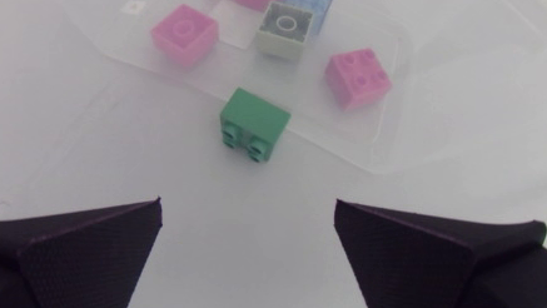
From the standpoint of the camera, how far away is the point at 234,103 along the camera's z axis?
0.14 metres

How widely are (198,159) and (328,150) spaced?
0.258 feet

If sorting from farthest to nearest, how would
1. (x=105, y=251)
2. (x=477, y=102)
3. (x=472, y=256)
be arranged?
(x=477, y=102) → (x=105, y=251) → (x=472, y=256)

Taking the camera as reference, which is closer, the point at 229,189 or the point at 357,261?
the point at 357,261

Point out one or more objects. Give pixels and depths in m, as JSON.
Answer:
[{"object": "green brick", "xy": [253, 123], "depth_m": 0.141}, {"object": "grey brick", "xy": [283, 29], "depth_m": 0.170}, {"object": "blue brick", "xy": [309, 0], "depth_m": 0.182}, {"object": "pink brick", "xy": [356, 75], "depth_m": 0.169}]

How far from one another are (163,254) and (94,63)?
14.5 cm

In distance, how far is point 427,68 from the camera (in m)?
0.20

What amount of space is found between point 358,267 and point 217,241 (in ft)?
0.29

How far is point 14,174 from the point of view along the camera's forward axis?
0.14 m

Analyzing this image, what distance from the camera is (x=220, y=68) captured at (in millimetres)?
181

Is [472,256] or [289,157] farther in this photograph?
[289,157]

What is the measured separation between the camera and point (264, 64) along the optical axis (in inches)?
7.30

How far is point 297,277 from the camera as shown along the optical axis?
14.9 centimetres

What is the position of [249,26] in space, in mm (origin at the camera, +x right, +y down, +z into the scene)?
(-16, -93, 193)

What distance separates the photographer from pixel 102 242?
0.06 meters

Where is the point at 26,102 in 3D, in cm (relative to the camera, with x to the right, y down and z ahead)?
(-18.9, -3.7, 15.6)

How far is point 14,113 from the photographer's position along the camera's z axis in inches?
5.98

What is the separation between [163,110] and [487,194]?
24.9 cm
